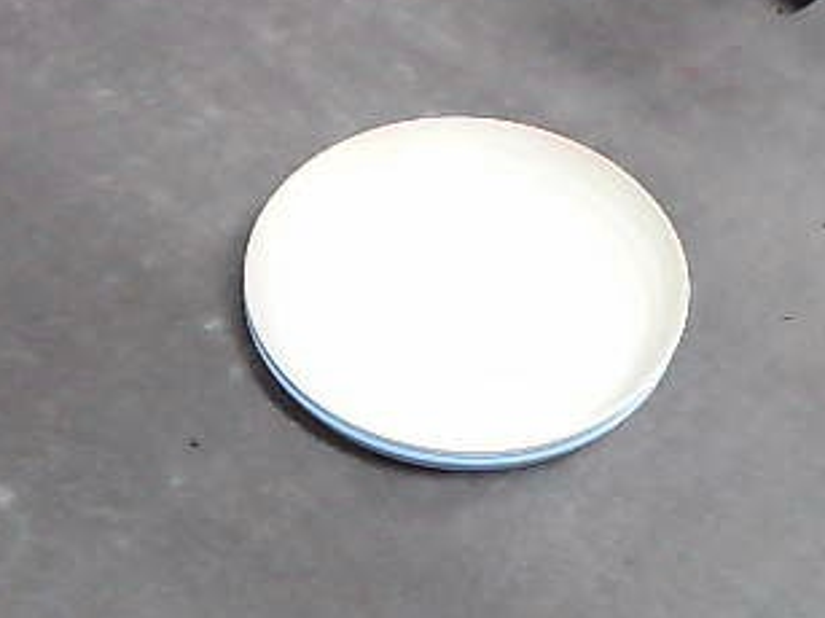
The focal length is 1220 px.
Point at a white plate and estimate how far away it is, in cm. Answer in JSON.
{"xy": [468, 291], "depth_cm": 57.3}
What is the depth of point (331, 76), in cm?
67.8
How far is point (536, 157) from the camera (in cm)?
61.7
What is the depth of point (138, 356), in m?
0.550
